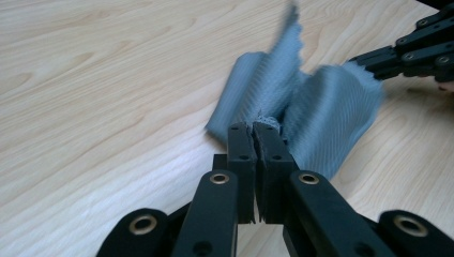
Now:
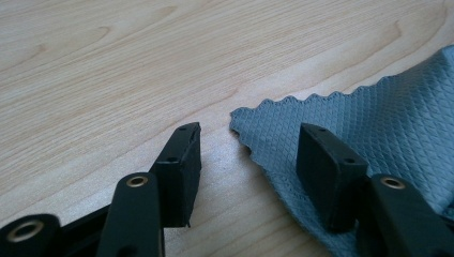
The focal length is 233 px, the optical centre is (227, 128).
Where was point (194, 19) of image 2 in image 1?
[108, 63]
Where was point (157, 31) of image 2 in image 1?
[76, 75]
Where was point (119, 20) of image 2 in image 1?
[40, 67]
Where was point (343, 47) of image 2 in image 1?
[224, 79]
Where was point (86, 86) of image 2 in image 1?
[10, 126]
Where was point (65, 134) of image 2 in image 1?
out of view
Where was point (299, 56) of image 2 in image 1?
[191, 87]
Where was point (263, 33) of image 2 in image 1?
[165, 72]
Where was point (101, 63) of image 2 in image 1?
[24, 105]
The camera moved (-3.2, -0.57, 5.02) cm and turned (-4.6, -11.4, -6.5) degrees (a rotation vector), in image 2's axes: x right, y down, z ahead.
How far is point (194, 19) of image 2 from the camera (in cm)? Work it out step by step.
Match in image 1: (108, 63)
Lens distortion: small
Corrected for the turn = (108, 63) rotated by (4.6, 11.4, 6.5) degrees = (168, 38)
Parallax in x = 168 − 194 = -26 px
Pixels from centre = 168 − 227 = -59 px
Depth = (focal length × move right − pixels from centre × move ahead) ÷ parallax = (233 × (-3.2) − (-59) × 5.02) ÷ (-26) = (-745.6 − (-296.18)) ÷ (-26) = -449.42 ÷ (-26) = 17.3 cm
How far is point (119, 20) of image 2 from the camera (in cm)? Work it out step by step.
Match in image 1: (40, 67)
Lens distortion: small
Corrected for the turn = (40, 67) rotated by (4.6, 11.4, 6.5) degrees = (111, 39)
Parallax in y = 39 − 20 = 19 px
Pixels from centre = 39 − 128 = -89 px
Depth = (focal length × move down − pixels from centre × move ahead) ÷ parallax = (233 × (-0.57) − (-89) × 5.02) ÷ 19 = (-132.81 − (-446.78)) ÷ 19 = 313.97 ÷ 19 = 16.5 cm
